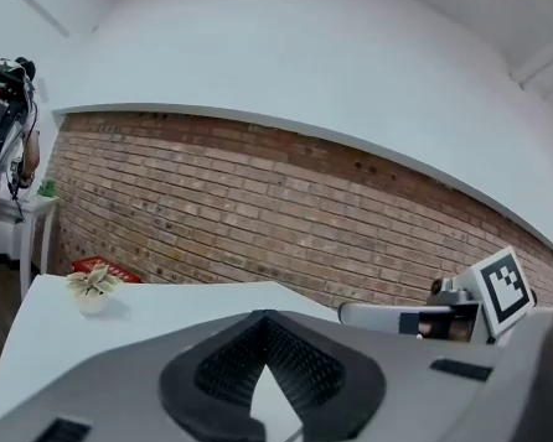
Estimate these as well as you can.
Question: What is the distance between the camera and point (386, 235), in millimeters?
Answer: It's about 830 millimeters away.

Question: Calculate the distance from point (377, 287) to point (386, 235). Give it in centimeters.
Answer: I'd say 24.7 centimeters.

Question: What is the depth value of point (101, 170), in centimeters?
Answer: Looks like 87.3 centimeters.

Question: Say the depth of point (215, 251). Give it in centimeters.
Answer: Close to 83.5 centimeters.

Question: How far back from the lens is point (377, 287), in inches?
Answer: It's roughly 32.2 inches from the lens.

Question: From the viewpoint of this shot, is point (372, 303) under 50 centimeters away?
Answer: No

